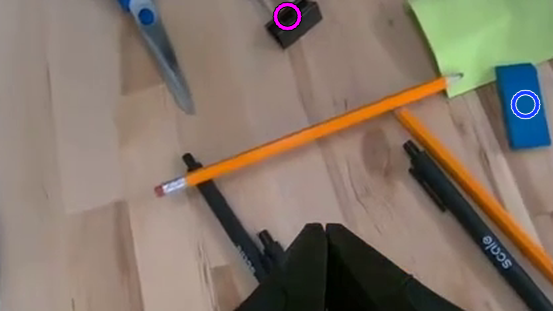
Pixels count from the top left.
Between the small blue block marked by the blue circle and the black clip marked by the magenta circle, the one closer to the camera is the small blue block.
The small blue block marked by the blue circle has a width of 0.022 m.
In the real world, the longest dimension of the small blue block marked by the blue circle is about 0.049 m.
